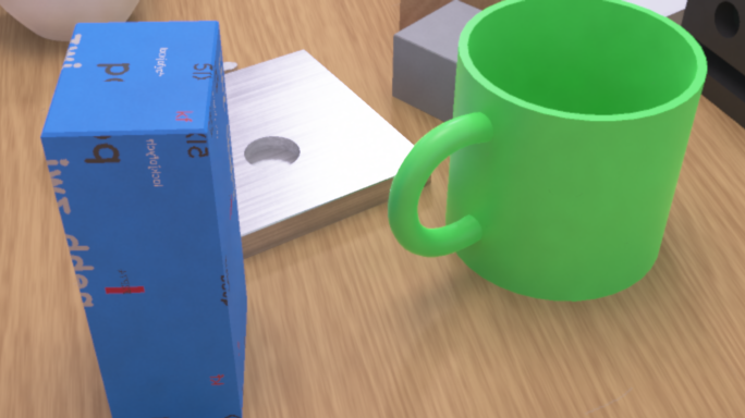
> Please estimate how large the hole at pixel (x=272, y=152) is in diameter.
2.3cm
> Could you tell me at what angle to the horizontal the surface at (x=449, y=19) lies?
0°
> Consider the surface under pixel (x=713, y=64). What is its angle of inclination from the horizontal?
0°
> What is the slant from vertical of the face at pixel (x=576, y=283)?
0°
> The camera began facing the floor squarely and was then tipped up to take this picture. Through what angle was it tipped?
51°
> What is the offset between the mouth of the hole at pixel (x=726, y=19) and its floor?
1.0cm
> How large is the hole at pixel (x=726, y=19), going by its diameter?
1.6cm
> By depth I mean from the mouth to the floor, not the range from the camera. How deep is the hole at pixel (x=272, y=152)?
0.6cm
